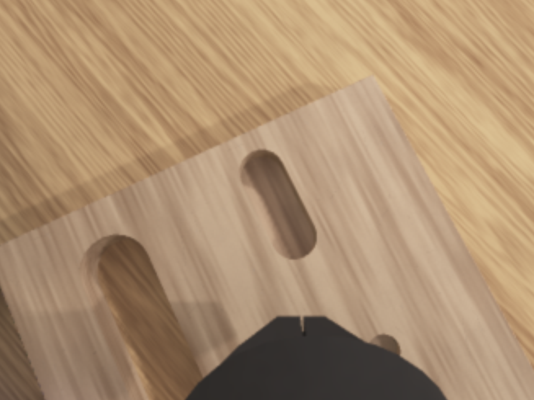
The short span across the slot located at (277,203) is 1.9 centimeters.
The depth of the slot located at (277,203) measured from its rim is 1.2 centimeters.
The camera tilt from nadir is 10 degrees.
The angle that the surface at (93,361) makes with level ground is 0 degrees.
